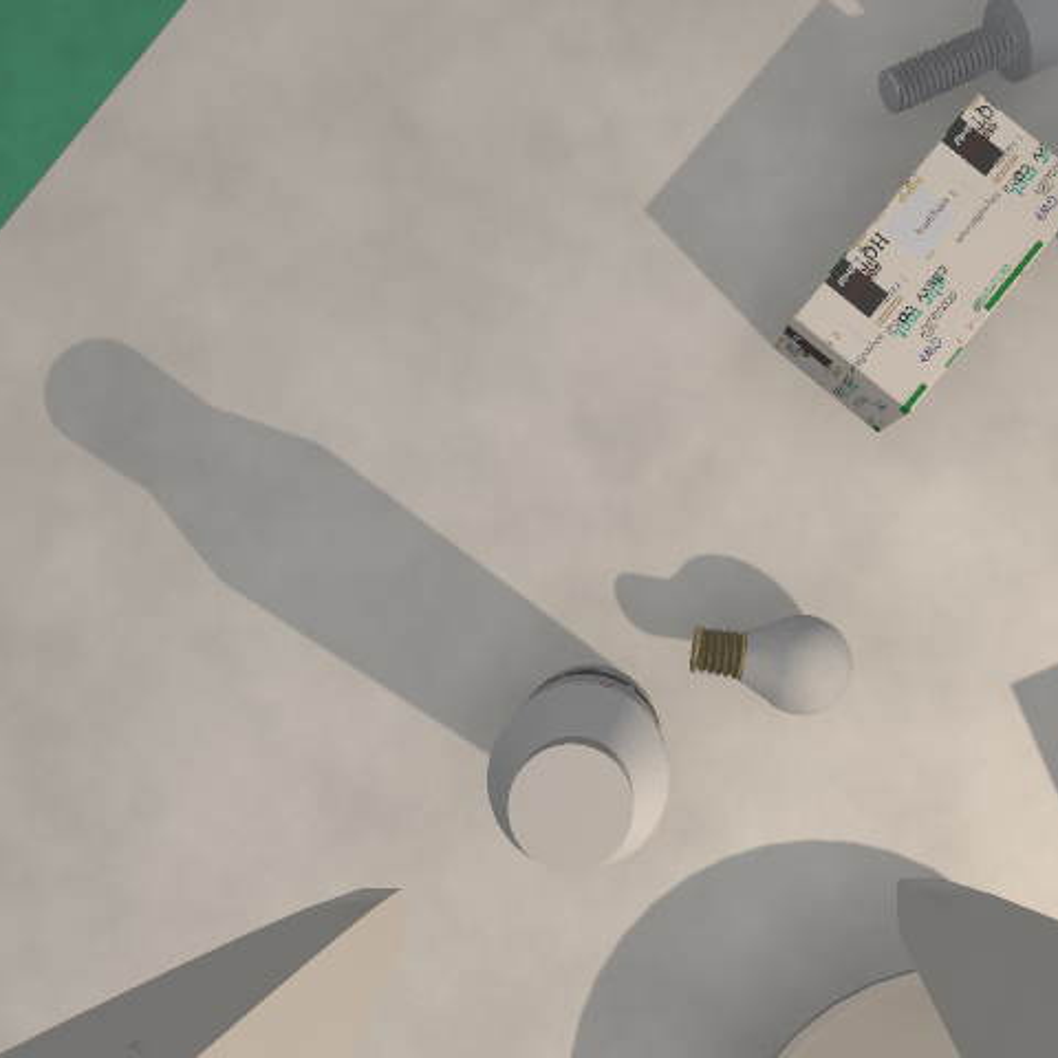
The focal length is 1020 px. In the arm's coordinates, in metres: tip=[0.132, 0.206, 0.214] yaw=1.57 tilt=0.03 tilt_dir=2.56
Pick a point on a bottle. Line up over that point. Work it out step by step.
Bottle: at (578, 772)
Spot straight below the gripper: (640, 750)
Error right in the image ≈ -0.015 m
Error up in the image ≈ -0.001 m
Image right, in the arm's axes = (cos(yaw), sin(yaw)) = (cos(1.57), sin(1.57)) = (0.001, 1.000)
Image up, in the arm's axes = (-sin(yaw), cos(yaw)) = (-1.000, 0.001)
Move = error right · image right + error up · image up = -0.015 · (0.001, 1.000) + (-0.001) · (-1.000, 0.001) = (0.001, -0.015) m
New position = tip + move = (0.132, 0.206) + (0.001, -0.015) = (0.133, 0.191) m
Length of the move = √(0.001² + (-0.015)²) = 0.015 m
Lined up before moving (within 0.02 m)? 0.015 < 0.02, so yes
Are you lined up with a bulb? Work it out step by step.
Bulb: at (781, 662)
Spot straight below the gripper: (640, 750)
Error right in the image ≈ 0.048 m
Error up in the image ≈ 0.017 m
Image right, in the arm's axes = (cos(yaw), sin(yaw)) = (cos(1.57), sin(1.57)) = (0.001, 1.000)
Image up, in the arm's axes = (-sin(yaw), cos(yaw)) = (-1.000, 0.001)
Move = error right · image right + error up · image up = 0.048 · (0.001, 1.000) + 0.017 · (-1.000, 0.001) = (-0.017, 0.048) m
New position = tip + move = (0.132, 0.206) + (-0.017, 0.048) = (0.115, 0.254) m
Length of the move = √((-0.017)² + 0.048²) = 0.051 m
Lined up (within 0.02 m)? 0.051 ≥ 0.02, so no
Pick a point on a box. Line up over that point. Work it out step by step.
Box: at (933, 265)
Spot straight below the gripper: (640, 750)
Error right in the image ≈ 0.098 m
Error up in the image ≈ 0.145 m
Image right, in the arm's axes = (cos(yaw), sin(yaw)) = (cos(1.57), sin(1.57)) = (0.001, 1.000)
Image up, in the arm's axes = (-sin(yaw), cos(yaw)) = (-1.000, 0.001)
Move = error right · image right + error up · image up = 0.098 · (0.001, 1.000) + 0.145 · (-1.000, 0.001) = (-0.145, 0.098) m
New position = tip + move = (0.132, 0.206) + (-0.145, 0.098) = (-0.013, 0.304) m
Length of the move = √((-0.145)² + 0.098²) = 0.175 m
Lined up before moving (within 0.02 m)? 0.175 ≥ 0.02, so no
